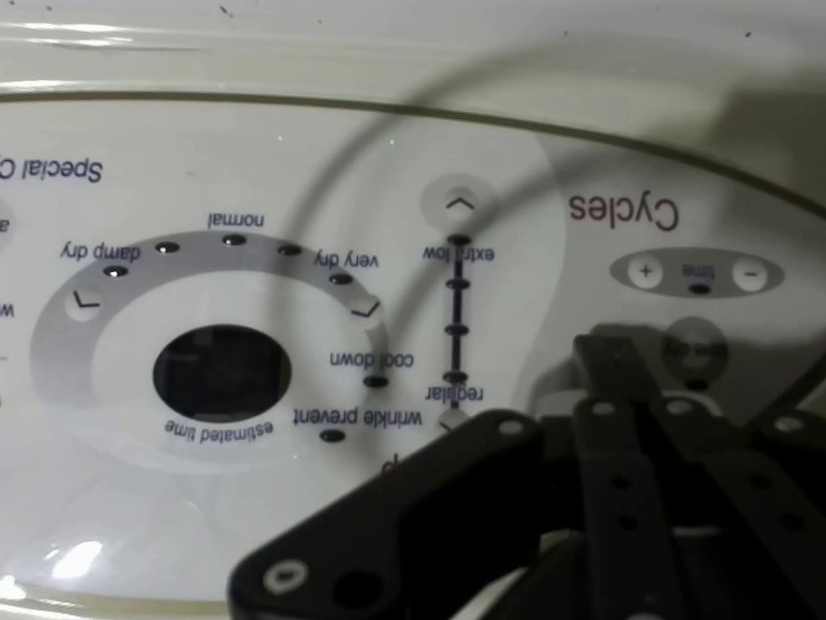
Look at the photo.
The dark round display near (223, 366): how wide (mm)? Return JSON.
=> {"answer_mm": 34}
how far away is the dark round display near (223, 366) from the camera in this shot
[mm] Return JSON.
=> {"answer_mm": 172}
